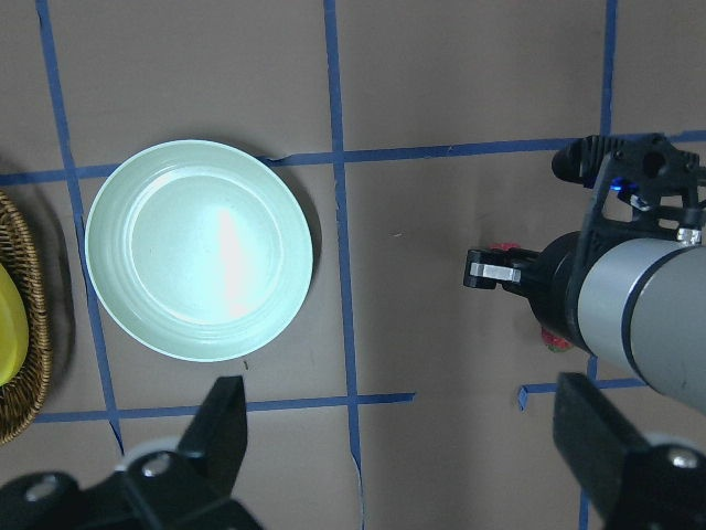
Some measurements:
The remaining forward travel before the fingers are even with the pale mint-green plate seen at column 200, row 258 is 31.1 centimeters.
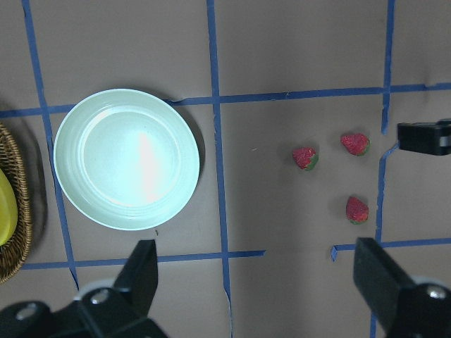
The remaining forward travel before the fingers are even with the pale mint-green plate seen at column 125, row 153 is 30.9 centimeters.
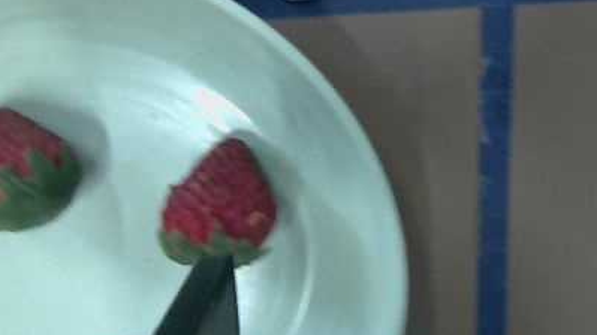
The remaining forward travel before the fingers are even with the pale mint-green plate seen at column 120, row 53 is 4.6 centimeters.
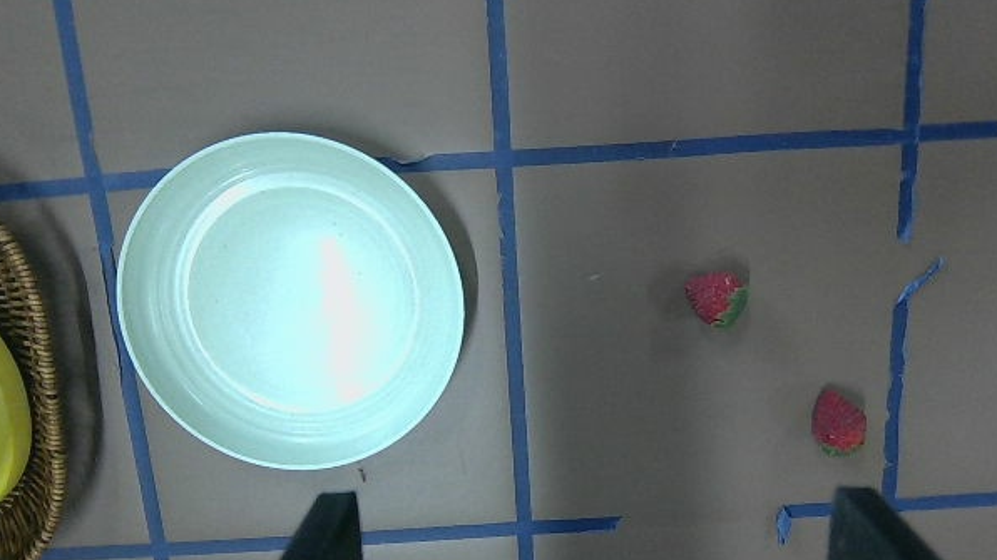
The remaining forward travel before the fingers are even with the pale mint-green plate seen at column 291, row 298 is 30.8 centimeters.
